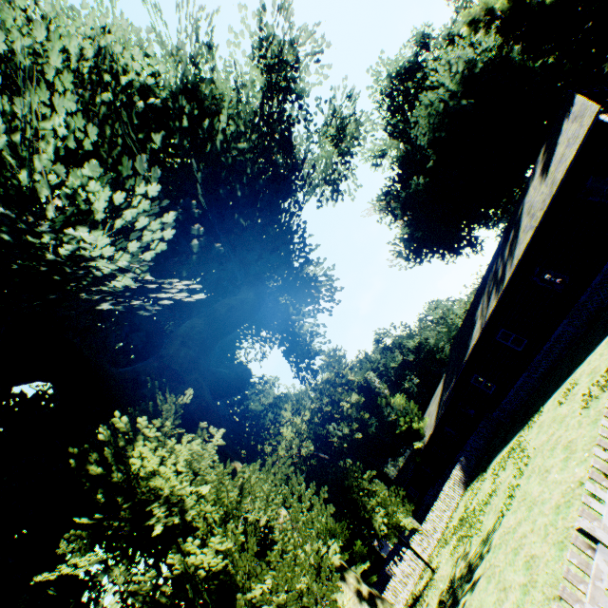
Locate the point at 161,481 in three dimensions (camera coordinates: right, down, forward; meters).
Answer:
(-2.45, 3.03, 5.20)

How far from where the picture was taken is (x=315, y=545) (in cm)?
530

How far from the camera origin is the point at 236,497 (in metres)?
6.04

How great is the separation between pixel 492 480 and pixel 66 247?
845 inches

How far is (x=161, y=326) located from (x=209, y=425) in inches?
353

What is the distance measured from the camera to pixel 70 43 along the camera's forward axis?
20.3 feet

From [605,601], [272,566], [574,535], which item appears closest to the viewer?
[605,601]

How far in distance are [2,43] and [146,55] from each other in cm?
1556

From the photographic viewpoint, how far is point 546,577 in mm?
6352

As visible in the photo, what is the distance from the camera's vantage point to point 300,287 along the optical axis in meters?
24.2

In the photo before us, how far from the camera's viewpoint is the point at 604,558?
10.5ft

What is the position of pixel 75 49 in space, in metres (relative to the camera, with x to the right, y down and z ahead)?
(-4.68, -5.21, 6.23)

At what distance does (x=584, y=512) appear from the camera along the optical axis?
3543 millimetres

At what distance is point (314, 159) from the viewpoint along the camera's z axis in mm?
22406

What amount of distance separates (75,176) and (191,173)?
9074mm

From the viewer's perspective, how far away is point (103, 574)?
4.12 m

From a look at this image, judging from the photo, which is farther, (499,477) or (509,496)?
(499,477)

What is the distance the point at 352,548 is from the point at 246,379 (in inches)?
1121

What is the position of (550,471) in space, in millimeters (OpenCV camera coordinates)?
(7774, 5287, 9586)

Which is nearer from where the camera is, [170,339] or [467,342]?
[170,339]

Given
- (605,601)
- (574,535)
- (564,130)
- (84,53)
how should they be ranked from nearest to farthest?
(605,601)
(574,535)
(84,53)
(564,130)

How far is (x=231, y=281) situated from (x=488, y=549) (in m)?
19.9

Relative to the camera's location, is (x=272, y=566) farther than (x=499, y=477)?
No
